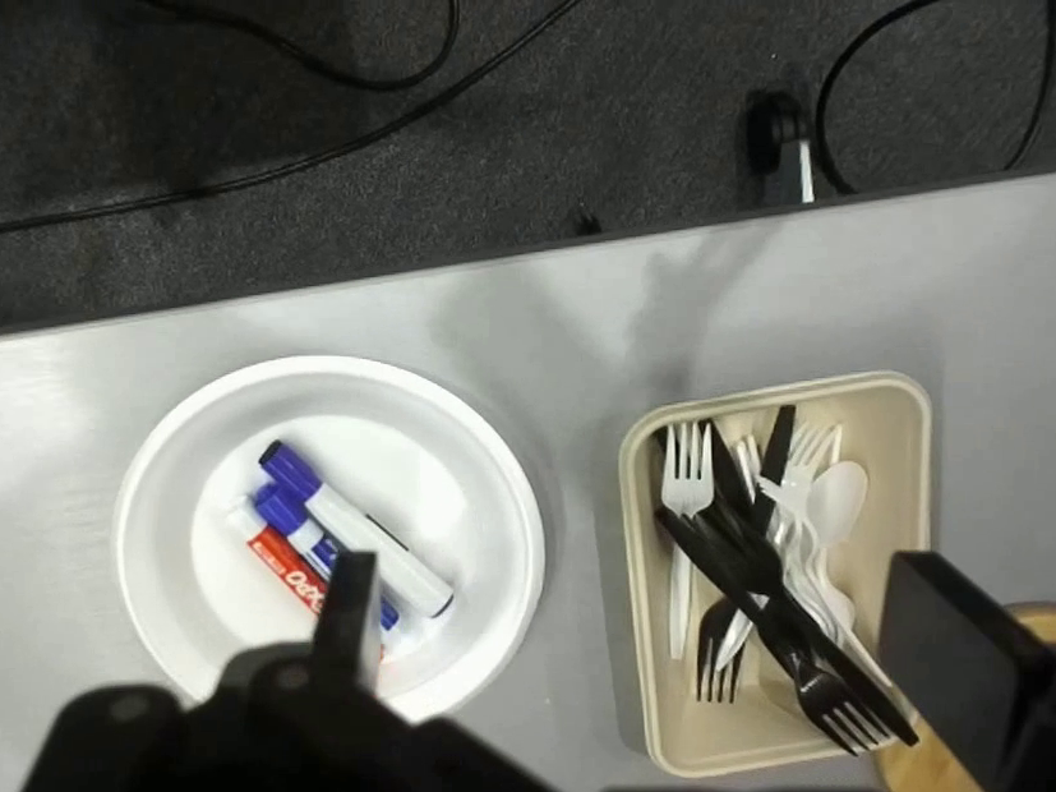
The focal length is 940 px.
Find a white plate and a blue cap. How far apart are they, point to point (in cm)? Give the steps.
White plate: pixel (399, 445), depth ≈ 48.8 cm
Blue cap: pixel (285, 468), depth ≈ 47.7 cm
Difference in the image plane ≈ 5.8 cm
Depth difference = 48.8 - 47.7 = 1.1 cm
Distance = sqrt(difference in the image plane^2 + depth difference^2) = sqrt(5.8^2 + 1.1^2) = 5.9 cm
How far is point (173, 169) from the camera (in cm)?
113.8
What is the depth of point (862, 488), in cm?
48.3
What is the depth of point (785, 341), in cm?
48.2
